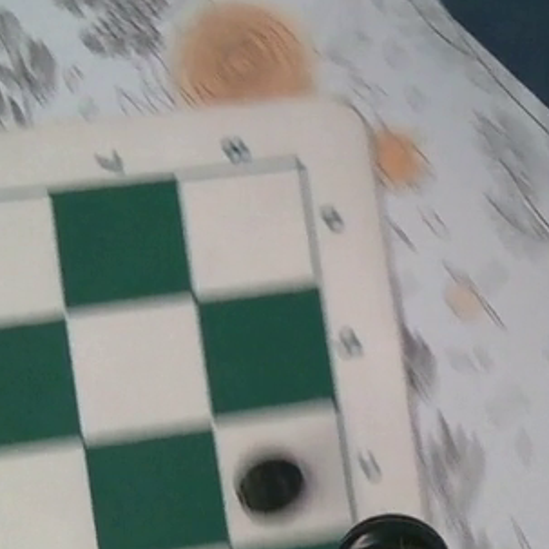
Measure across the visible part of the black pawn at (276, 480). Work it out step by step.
Real size ≈ 1.9 cm
Edge pixels: (248, 509), (294, 463)
Apparent size = sqrt((294 - 248)^2 + (509 - 463)^2) = 65 px
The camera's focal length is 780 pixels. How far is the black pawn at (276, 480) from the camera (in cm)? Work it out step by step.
Distance from the camera = focal length * real size / apparent size = 780 * 1.9 / 65 = 22.8 cm
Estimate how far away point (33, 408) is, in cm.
22.1
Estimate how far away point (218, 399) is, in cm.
22.8
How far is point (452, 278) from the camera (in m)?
0.240
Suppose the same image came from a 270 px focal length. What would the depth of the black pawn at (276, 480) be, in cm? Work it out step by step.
Distance from the camera = focal length * real size / apparent size = 270 * 1.9 / 65 = 7.9 cm
